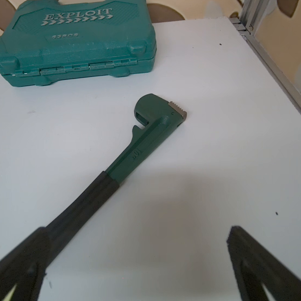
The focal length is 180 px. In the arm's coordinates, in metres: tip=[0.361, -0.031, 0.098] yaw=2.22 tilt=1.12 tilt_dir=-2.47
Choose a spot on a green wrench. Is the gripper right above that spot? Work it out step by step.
Green wrench: pixel (142, 144)
Spot straight below the gripper: (140, 259)
Error right in the image ≈ 0.004 m
Error up in the image ≈ 0.109 m
Image right, in the arm's axes = (cos(yaw), sin(yaw)) = (cos(2.22), sin(2.22)) = (-0.605, 0.797)
Image up, in the arm's axes = (-sin(yaw), cos(yaw)) = (-0.797, -0.605)
Move = error right · image right + error up · image up = 0.004 · (-0.605, 0.797) + 0.109 · (-0.797, -0.605) = (-0.089, -0.063) m
New position = tip + move = (0.361, -0.031) + (-0.089, -0.063) = (0.272, -0.094) m
Distance to move = √((-0.089)² + (-0.063)²) = 0.109 m
Lined up (within 0.02 m)? 0.109 ≥ 0.02, so no
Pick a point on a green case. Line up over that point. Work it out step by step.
Green case: pixel (75, 39)
Spot straight below the gripper: (140, 259)
Error right in the image ≈ -0.095 m
Error up in the image ≈ 0.254 m
Image right, in the arm's axes = (cos(yaw), sin(yaw)) = (cos(2.22), sin(2.22)) = (-0.605, 0.797)
Image up, in the arm's axes = (-sin(yaw), cos(yaw)) = (-0.797, -0.605)
Move = error right · image right + error up · image up = -0.095 · (-0.605, 0.797) + 0.254 · (-0.797, -0.605) = (-0.145, -0.229) m
New position = tip + move = (0.361, -0.031) + (-0.145, -0.229) = (0.216, -0.260) m
Distance to move = √((-0.145)² + (-0.229)²) = 0.271 m
Lined up before the move (within 0.02 m)? 0.271 ≥ 0.02, so no
